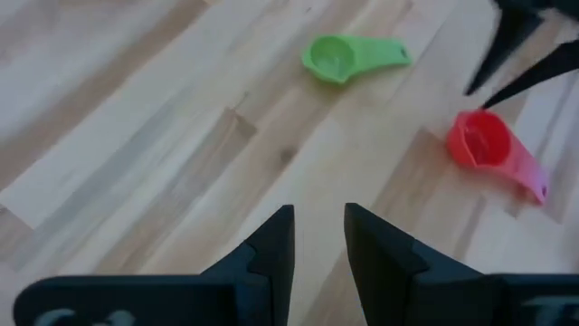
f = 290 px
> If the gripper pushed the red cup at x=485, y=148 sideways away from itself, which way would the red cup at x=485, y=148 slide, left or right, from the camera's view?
right
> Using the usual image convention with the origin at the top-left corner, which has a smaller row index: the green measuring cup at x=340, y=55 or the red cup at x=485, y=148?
the green measuring cup
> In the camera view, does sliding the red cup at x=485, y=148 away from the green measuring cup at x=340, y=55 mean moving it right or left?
right
